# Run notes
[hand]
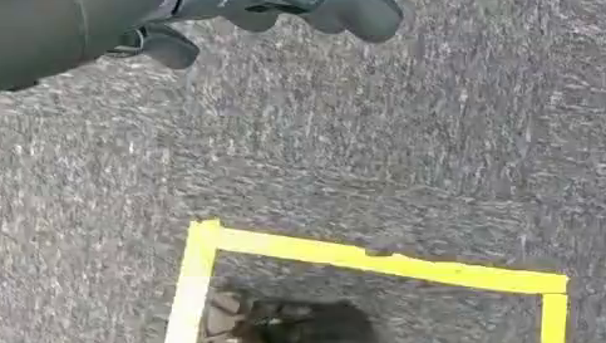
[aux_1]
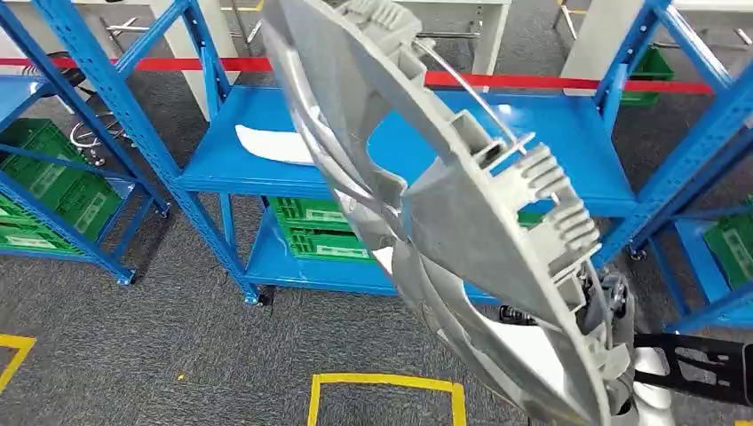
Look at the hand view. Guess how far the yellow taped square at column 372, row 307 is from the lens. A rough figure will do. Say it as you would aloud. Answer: four hundred two millimetres
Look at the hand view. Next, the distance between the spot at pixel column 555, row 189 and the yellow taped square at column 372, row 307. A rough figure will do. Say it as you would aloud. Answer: one hundred fifty-two millimetres
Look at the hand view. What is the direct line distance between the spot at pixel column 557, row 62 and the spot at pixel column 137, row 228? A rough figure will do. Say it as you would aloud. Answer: three hundred fifteen millimetres
